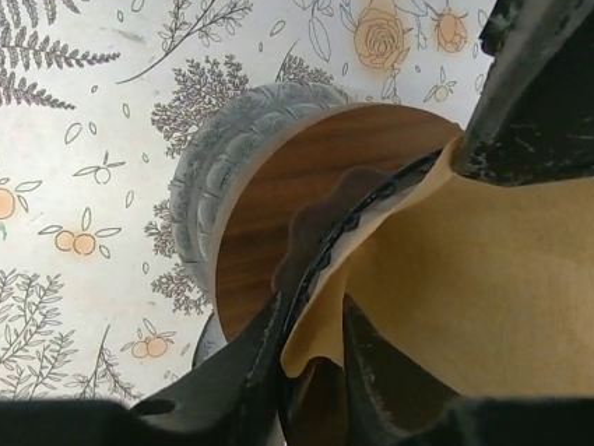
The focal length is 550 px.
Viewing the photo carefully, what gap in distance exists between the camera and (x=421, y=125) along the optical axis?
0.520ft

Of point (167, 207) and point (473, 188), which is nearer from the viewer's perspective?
point (473, 188)

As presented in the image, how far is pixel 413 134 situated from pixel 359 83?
0.114 metres

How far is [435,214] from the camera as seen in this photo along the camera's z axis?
5.65 inches

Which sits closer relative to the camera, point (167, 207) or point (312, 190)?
point (312, 190)

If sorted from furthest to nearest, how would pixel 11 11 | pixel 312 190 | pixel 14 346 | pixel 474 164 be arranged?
pixel 14 346 → pixel 11 11 → pixel 312 190 → pixel 474 164

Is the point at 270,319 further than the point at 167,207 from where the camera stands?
No

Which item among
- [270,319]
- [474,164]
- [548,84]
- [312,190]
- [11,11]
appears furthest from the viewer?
[11,11]

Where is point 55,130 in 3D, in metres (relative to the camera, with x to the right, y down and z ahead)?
(-0.099, -0.038, 0.228)

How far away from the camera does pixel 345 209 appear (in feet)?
0.493

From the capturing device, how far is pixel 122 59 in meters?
0.229

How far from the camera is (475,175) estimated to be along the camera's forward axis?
0.101 meters

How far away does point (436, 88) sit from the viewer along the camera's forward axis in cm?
27.8

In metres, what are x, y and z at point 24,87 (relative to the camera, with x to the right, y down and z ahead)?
(-0.108, -0.054, 0.220)

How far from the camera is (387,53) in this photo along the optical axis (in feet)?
0.870

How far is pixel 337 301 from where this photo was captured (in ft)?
0.422

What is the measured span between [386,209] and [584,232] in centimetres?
5.2

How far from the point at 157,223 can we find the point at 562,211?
0.570 ft

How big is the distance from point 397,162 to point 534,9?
0.096m

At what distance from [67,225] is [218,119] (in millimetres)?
80

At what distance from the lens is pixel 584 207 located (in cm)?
13.3

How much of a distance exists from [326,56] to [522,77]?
0.632 feet

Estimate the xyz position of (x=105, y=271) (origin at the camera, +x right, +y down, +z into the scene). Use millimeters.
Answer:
(-86, 22, 248)
